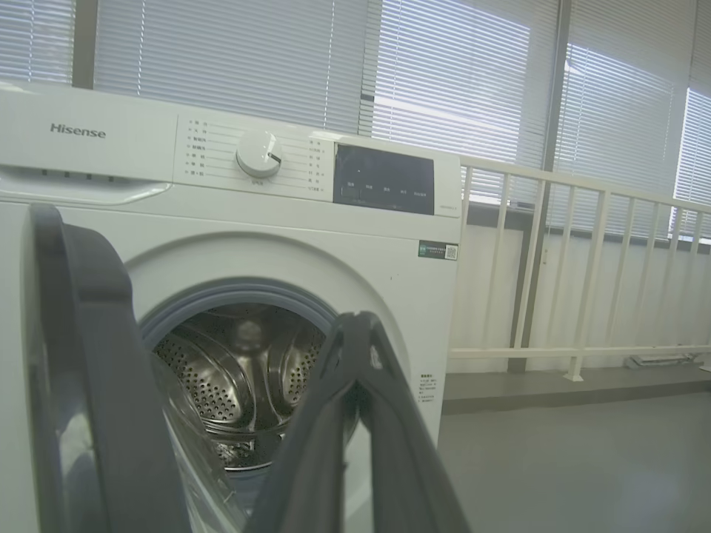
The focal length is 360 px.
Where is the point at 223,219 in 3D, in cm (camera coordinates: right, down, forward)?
(-15.8, -5.6, 44.1)

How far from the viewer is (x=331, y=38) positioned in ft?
4.06

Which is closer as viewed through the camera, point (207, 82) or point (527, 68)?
point (207, 82)

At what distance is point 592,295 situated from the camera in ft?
5.25

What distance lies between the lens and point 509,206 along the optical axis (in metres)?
1.46

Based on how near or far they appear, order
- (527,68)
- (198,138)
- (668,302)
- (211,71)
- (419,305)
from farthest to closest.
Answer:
(668,302) > (527,68) > (211,71) > (419,305) > (198,138)

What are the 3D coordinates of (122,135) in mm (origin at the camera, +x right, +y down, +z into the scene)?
(-260, -147, 409)

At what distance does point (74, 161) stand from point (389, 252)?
38.0 cm

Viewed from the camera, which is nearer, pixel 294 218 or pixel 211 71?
pixel 294 218

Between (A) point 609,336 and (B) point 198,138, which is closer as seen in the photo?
(B) point 198,138

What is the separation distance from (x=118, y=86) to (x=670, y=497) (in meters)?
2.01

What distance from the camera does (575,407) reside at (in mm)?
1564

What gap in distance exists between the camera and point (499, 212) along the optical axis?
1449 millimetres

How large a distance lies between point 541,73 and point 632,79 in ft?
1.66

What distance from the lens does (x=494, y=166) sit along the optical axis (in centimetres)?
135.3

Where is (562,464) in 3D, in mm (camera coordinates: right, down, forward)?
(650, 625, 1145)

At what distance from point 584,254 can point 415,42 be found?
113.2 centimetres

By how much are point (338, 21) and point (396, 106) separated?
34.4 centimetres

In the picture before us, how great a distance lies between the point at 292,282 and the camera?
48.2 cm

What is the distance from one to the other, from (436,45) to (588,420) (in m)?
1.58

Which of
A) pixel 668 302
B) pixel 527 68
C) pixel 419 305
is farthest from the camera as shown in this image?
pixel 668 302

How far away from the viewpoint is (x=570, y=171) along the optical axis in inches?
62.00

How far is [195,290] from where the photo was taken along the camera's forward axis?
0.45 metres
